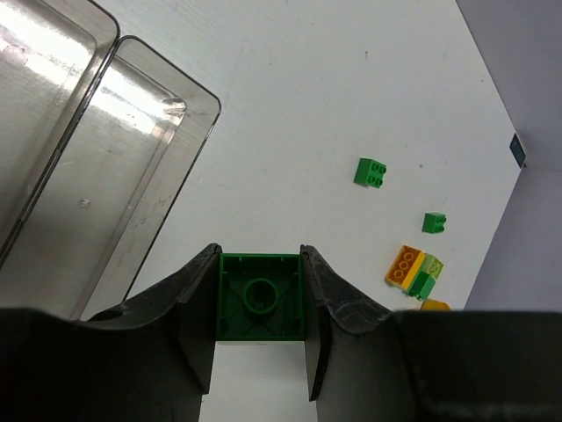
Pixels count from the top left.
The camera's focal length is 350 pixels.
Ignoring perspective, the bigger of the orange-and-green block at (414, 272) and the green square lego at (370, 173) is the orange-and-green block.
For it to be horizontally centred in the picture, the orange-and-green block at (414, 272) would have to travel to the left.
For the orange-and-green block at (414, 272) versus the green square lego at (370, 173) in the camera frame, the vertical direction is down.
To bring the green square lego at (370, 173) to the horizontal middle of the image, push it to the left.
